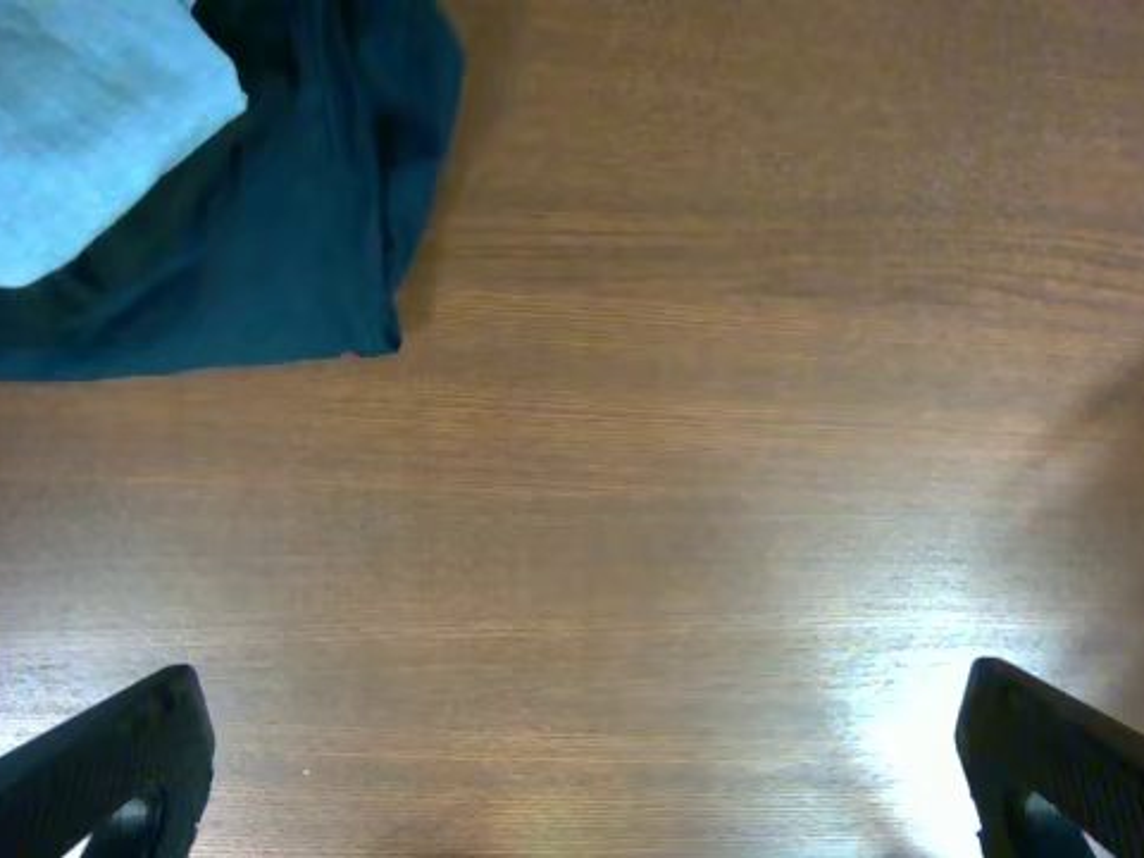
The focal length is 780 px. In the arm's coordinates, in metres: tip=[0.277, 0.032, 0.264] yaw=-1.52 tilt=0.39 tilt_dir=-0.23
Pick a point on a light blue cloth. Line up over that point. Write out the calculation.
Light blue cloth: pixel (8, 144)
Going straight down, the gripper lands at: (526, 452)
Error right in the image ≈ -0.159 m
Error up in the image ≈ 0.107 m
Image right, in the arm's axes = (cos(yaw), sin(yaw)) = (cos(-1.52), sin(-1.52)) = (0.051, -0.999)
Image up, in the arm's axes = (-sin(yaw), cos(yaw)) = (0.999, 0.051)
Move = error right × image right + error up × image up = -0.159 × (0.051, -0.999) + 0.107 × (0.999, 0.051) = (0.099, 0.164) m
Goal = tip + move = (0.277, 0.032) + (0.099, 0.164) = (0.376, 0.196) m
Length of the move = √(0.099² + 0.164²) = 0.192 m
Lined up before the move (within 0.02 m)? 0.192 ≥ 0.02, so no
